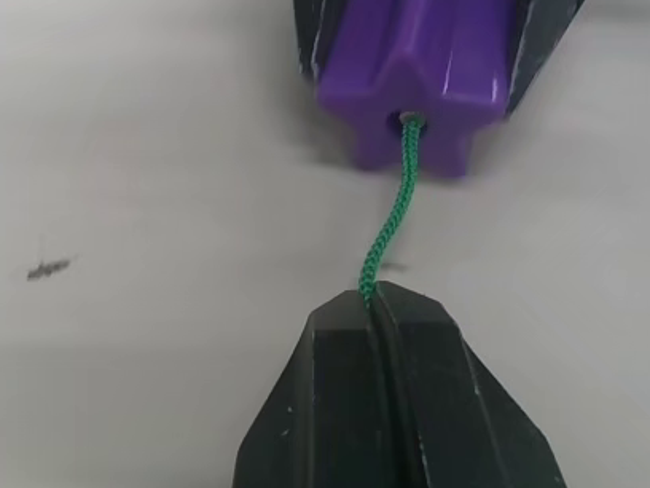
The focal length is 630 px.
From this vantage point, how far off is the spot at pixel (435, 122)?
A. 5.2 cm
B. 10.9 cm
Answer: B.
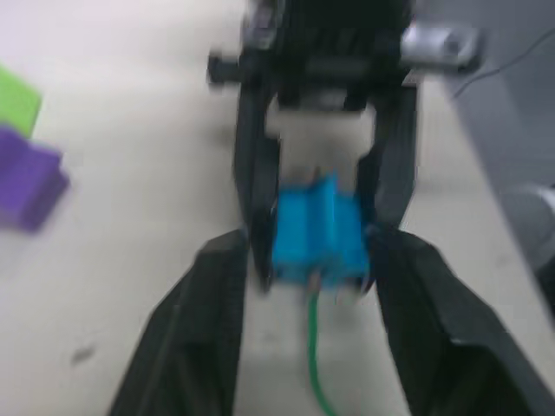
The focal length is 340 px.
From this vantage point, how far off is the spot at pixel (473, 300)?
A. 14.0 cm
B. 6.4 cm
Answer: B.
